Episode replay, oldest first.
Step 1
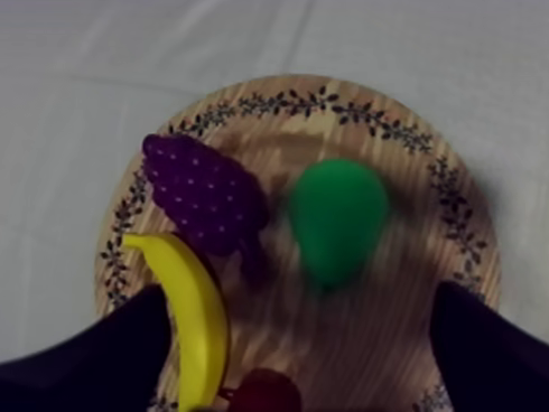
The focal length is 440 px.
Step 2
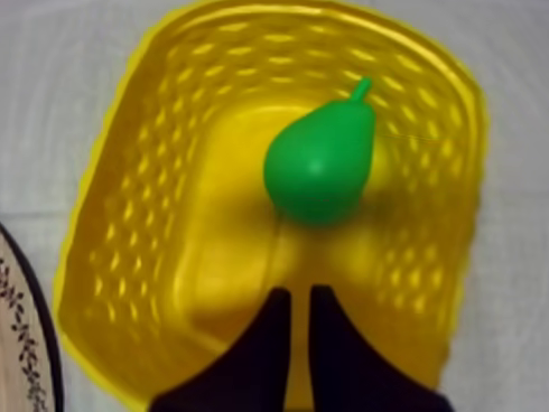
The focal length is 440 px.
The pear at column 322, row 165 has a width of 7 cm.
